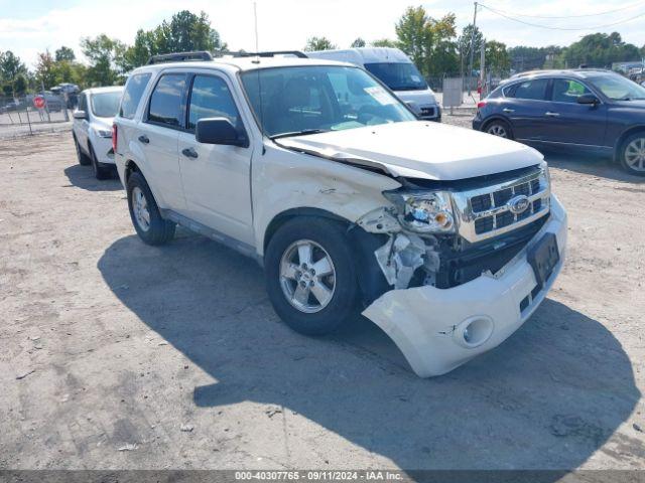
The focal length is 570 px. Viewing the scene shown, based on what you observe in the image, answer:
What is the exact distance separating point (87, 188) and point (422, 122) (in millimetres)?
7466

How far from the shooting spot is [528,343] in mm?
3998

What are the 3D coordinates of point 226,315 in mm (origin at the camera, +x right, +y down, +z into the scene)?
(-785, 604, 4652)

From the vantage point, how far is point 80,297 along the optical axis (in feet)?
17.1

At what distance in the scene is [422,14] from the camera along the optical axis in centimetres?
5862

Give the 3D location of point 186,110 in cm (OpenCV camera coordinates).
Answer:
(-124, -120, 520)

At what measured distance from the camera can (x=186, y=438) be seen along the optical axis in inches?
123

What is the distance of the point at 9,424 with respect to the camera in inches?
131

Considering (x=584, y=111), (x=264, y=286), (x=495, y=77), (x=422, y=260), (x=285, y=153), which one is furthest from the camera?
(x=495, y=77)

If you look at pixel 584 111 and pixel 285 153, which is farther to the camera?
pixel 584 111

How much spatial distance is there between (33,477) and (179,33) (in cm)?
6260

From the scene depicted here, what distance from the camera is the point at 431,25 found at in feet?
194

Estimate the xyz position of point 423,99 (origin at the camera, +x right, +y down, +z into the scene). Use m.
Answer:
(2.52, -3.55, 14.21)

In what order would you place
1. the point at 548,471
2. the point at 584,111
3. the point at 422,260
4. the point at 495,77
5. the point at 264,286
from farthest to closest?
the point at 495,77 > the point at 584,111 > the point at 264,286 > the point at 422,260 > the point at 548,471

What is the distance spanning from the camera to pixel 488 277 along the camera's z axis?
3.37 m

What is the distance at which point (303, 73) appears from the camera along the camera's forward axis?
4.86 meters

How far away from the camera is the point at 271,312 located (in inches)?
183

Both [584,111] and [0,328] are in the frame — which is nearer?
[0,328]

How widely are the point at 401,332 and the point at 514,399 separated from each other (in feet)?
2.56

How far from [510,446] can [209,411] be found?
169cm

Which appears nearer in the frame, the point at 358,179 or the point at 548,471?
the point at 548,471

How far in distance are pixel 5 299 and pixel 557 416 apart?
4745 millimetres

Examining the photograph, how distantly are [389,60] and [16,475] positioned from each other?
13651mm
